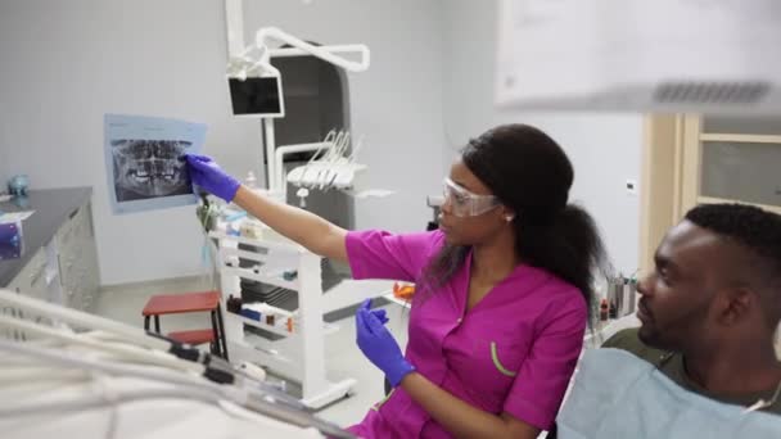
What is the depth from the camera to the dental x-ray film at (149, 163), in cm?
168.7
